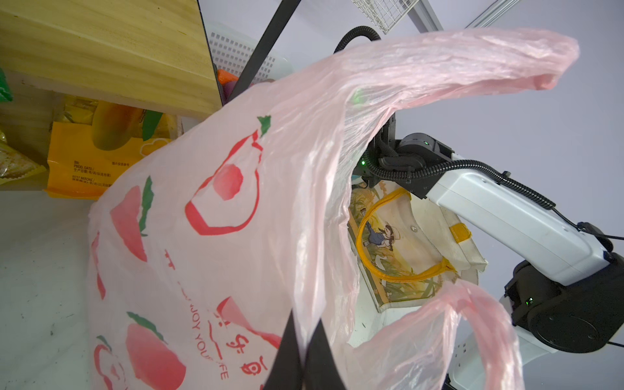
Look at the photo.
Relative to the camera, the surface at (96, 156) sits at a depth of 24.7 cm.
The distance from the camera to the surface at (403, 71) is 9.7 cm.
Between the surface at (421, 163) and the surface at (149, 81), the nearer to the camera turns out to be the surface at (149, 81).
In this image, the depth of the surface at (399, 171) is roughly 28.6 cm.
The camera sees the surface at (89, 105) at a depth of 26.2 cm.
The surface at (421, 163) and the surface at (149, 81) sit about 30.6 cm from each other.
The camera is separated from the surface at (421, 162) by 27.2 cm.
